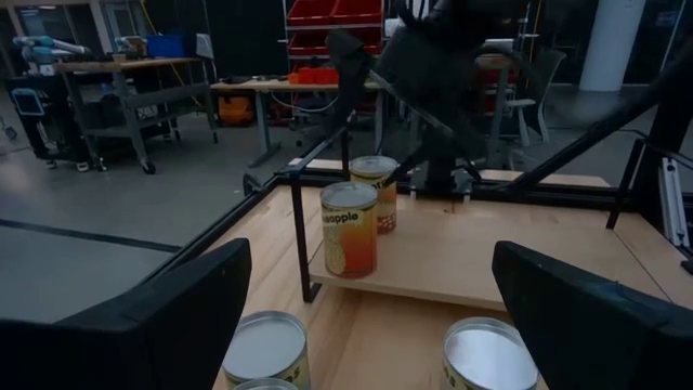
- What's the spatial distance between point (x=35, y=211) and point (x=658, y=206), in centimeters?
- approx 364.7 centimetres
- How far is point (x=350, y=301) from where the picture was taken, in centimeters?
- It's about 45.3 centimetres away.
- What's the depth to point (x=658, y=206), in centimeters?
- Point (x=658, y=206) sits about 59.8 centimetres away.
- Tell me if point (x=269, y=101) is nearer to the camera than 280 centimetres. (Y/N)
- N
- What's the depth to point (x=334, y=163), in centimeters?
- Estimated at 91.7 centimetres.
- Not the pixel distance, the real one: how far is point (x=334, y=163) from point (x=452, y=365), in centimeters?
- Roughly 70.8 centimetres in a straight line.
